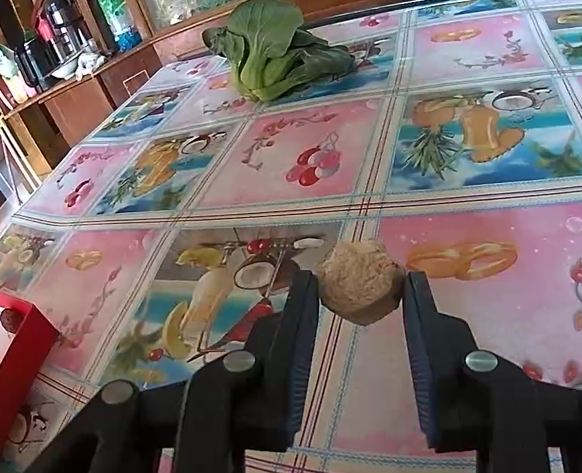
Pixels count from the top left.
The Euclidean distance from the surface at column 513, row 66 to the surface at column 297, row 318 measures 12.3 inches.
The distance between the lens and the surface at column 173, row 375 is 7.9 inches.
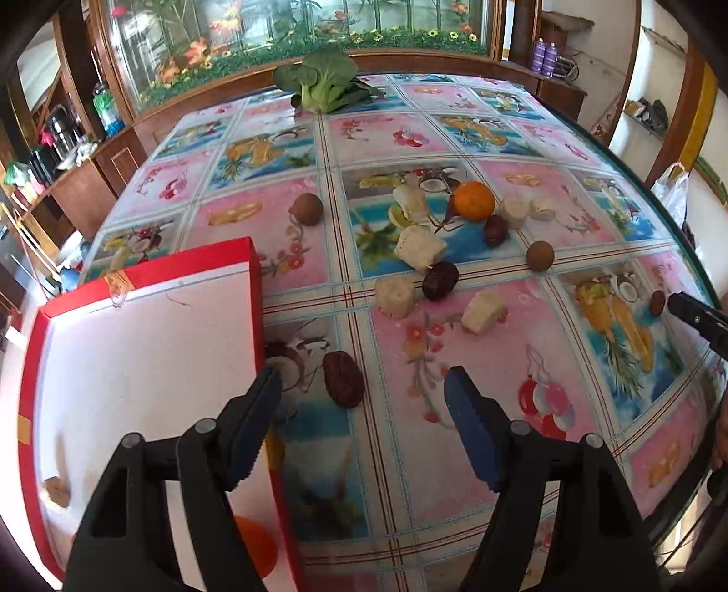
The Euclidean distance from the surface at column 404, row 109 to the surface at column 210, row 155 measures 11.1 inches.
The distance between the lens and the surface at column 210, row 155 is 11.8 inches.
